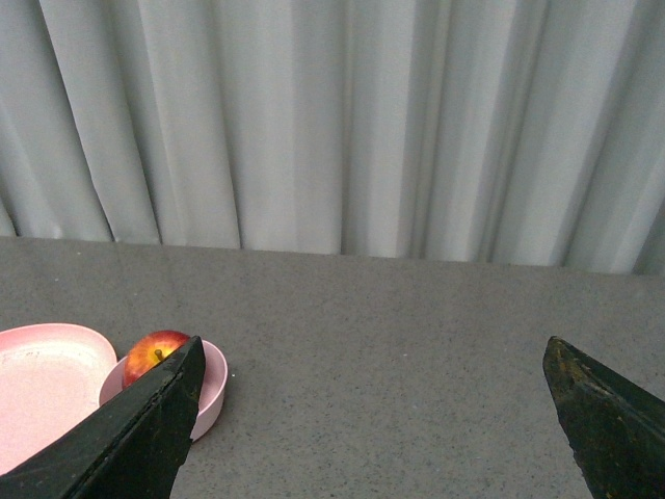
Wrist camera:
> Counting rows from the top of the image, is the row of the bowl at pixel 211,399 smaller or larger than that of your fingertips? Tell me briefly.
The row number is larger for the bowl at pixel 211,399.
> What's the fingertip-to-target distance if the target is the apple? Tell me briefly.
It's 332 millimetres.
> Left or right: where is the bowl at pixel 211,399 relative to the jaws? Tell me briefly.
I'd say left.
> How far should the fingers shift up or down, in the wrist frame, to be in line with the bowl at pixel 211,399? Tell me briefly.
Move 264 millimetres down.
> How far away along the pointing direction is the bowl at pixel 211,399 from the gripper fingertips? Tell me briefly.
About 210 millimetres along the axis.
